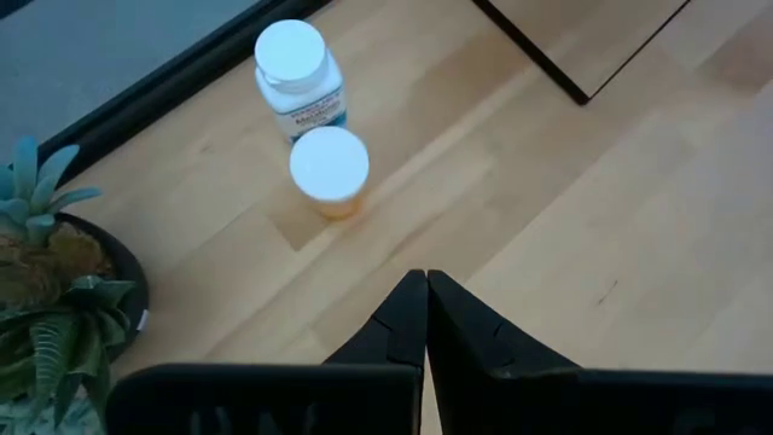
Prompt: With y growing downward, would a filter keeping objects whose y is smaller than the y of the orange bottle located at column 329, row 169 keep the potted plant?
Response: no

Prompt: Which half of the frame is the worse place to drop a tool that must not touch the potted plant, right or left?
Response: left

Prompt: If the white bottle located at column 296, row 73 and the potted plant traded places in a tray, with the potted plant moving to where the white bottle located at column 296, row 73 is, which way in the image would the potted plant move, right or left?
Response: right

